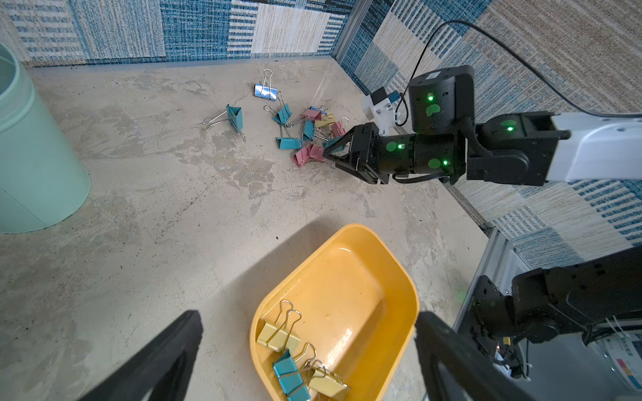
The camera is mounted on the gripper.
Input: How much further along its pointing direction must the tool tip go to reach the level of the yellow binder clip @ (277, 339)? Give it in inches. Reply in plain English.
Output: The yellow binder clip @ (277, 339) lies ahead of the gripper tips, along the gripper axis, by 4.6in.
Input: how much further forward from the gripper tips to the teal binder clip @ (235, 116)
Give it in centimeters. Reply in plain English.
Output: The approach depth from the fingertips to the teal binder clip @ (235, 116) is about 37.0cm.
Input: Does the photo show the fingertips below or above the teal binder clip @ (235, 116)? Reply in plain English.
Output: The fingertips appear below the teal binder clip @ (235, 116) in the photo.
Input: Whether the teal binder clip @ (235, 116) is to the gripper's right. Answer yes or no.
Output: no
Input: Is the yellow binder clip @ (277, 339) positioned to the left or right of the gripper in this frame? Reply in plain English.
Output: The yellow binder clip @ (277, 339) is positioned to the gripper's left.
